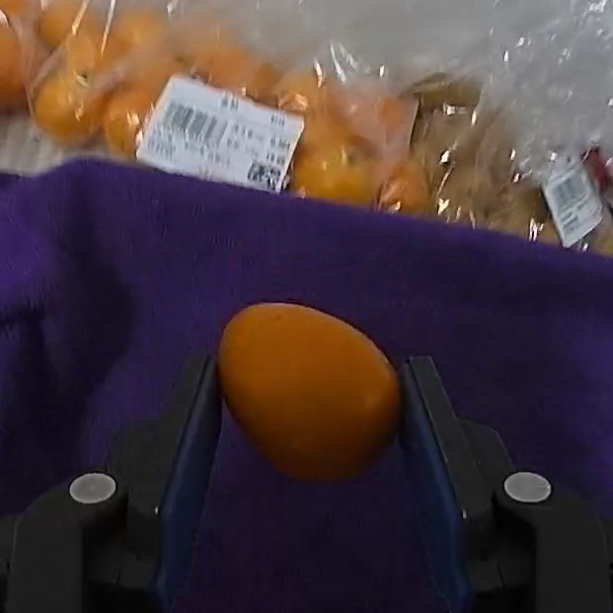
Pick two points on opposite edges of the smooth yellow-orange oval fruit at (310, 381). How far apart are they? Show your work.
True size: about 2.9 cm
Opposite edges: (250, 442), (359, 333)
Size in pixels = sqrt((359 - 250)^2 + (442 - 333)^2) = 154 px
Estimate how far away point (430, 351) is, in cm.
21.0
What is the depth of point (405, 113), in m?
0.259
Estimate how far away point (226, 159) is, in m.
0.221
